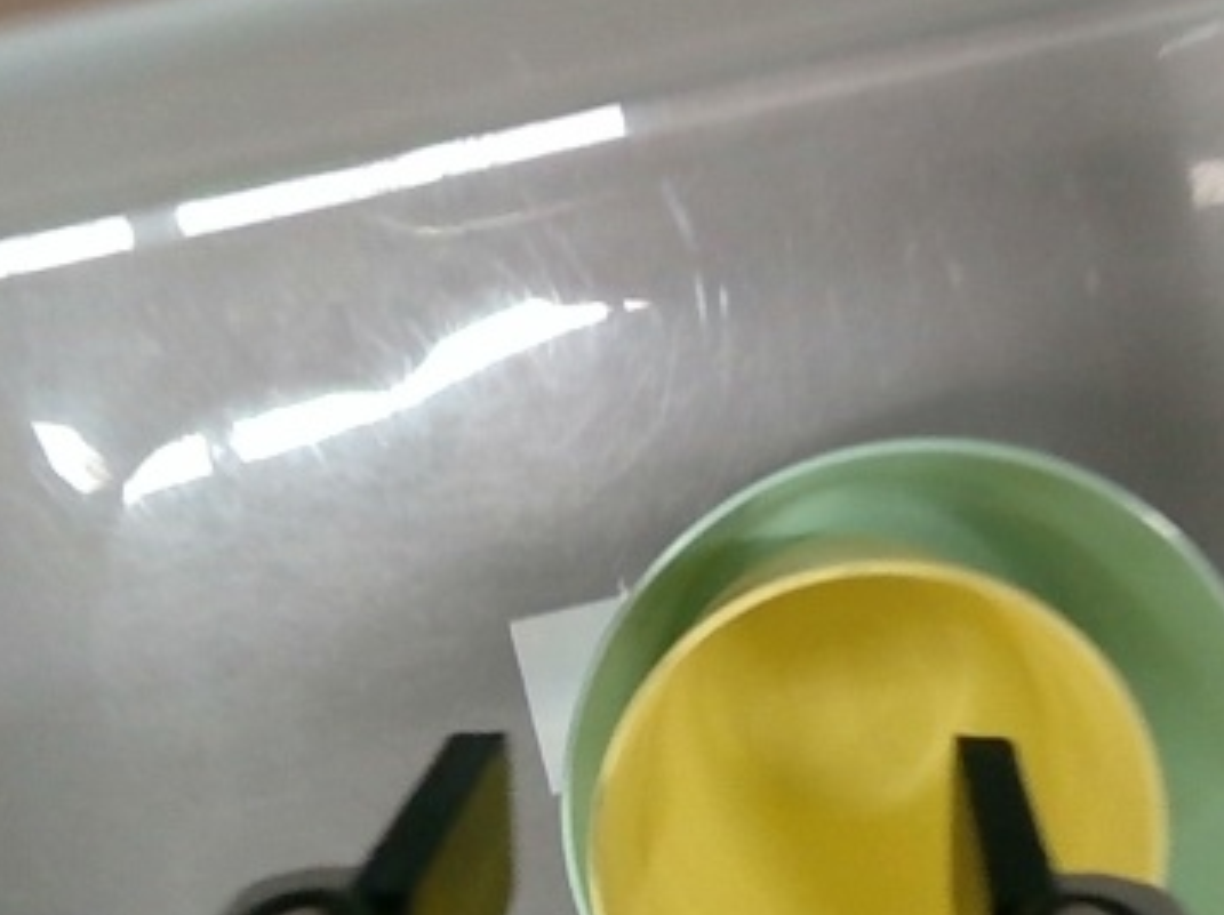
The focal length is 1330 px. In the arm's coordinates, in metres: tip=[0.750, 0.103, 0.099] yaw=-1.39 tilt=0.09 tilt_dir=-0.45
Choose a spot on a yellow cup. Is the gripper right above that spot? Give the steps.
Yellow cup: at (773, 803)
Going straight down, the gripper lands at: (732, 681)
Gap right in the image ≈ 0.007 m
Gap up in the image ≈ -0.022 m
Image right, in the arm's axes = (cos(yaw), sin(yaw)) = (cos(-1.39), sin(-1.39)) = (0.180, -0.984)
Image up, in the arm's axes = (-sin(yaw), cos(yaw)) = (0.984, 0.180)
Move = gap right × image right + gap up × image up = 0.007 × (0.180, -0.984) + (-0.022) × (0.984, 0.180) = (-0.020, -0.011) m
Goal = tip + move = (0.750, 0.103) + (-0.020, -0.011) = (0.730, 0.092) m
Distance to move = √((-0.020)² + (-0.011)²) = 0.023 m
Lined up (within 0.02 m)? 0.023 ≥ 0.02, so no
